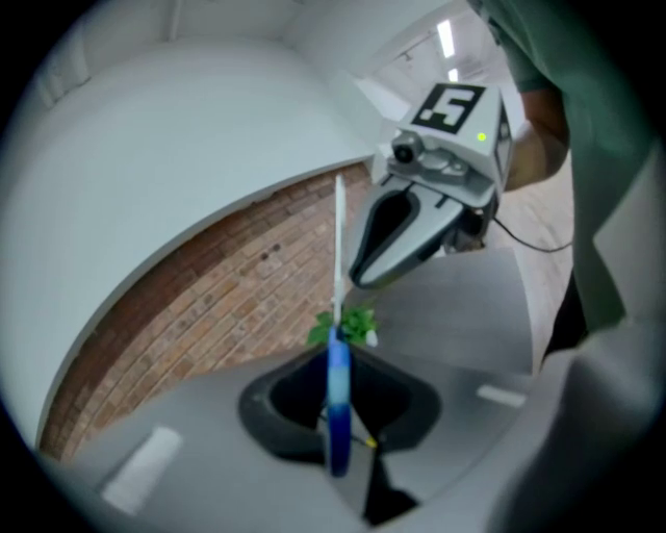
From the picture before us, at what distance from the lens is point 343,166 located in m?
1.003

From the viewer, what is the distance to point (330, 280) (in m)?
0.849

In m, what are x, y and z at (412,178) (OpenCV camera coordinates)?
(0.068, -0.077, 0.117)

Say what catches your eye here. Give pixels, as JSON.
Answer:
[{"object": "scissors", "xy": [338, 401]}]

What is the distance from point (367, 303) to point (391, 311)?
0.147 m

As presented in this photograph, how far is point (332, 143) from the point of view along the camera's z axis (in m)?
0.804

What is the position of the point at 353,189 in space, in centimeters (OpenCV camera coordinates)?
(13.6, -55.2, 105.6)

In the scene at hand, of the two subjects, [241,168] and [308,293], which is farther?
[308,293]

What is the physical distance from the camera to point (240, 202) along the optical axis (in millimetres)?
519

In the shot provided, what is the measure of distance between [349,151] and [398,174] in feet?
3.309

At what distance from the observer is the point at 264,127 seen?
0.552 meters

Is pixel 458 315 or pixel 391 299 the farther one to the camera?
pixel 391 299

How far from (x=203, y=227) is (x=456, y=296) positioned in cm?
92.0

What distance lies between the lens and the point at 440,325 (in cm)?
41.1

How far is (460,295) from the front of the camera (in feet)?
1.468

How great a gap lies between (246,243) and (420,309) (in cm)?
72.8

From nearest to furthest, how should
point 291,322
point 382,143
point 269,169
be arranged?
point 269,169 < point 291,322 < point 382,143

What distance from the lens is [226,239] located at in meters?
0.554
